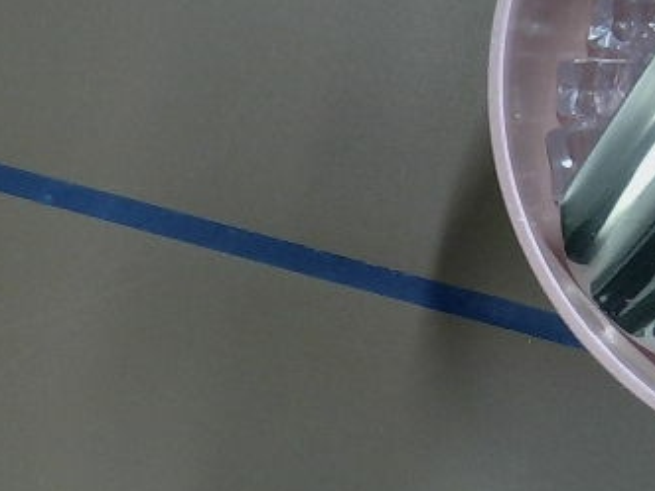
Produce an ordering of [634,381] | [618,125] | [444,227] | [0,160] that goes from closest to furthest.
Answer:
1. [634,381]
2. [618,125]
3. [444,227]
4. [0,160]

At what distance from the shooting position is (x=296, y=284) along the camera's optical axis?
1.090ft

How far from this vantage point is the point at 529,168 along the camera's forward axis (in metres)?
0.248

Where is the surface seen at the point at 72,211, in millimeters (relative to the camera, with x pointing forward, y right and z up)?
(347, -92, 12)

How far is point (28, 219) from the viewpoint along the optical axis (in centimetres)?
35.0

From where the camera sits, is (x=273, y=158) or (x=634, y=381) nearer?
(x=634, y=381)

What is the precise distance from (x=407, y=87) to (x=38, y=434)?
18.4 centimetres

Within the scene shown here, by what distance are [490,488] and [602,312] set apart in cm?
9.6

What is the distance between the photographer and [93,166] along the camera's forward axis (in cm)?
34.7

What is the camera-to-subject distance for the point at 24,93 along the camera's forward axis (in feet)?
1.157

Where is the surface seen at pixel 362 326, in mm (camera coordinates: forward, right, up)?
(327, 12, -29)

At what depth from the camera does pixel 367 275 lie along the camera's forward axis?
1.076ft

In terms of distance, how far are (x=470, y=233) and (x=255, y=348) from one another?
0.288 ft

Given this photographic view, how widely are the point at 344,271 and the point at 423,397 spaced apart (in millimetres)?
54

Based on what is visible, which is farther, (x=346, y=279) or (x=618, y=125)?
(x=346, y=279)

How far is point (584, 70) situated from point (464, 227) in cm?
7.0

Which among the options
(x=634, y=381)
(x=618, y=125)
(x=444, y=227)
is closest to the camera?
(x=634, y=381)

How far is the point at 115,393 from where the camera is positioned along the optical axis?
34.0 cm

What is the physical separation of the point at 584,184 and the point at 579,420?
0.341ft

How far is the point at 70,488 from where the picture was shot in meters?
0.341

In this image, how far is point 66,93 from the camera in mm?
350

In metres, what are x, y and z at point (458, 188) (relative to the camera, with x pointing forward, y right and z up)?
(0.325, 0.047, 0.020)
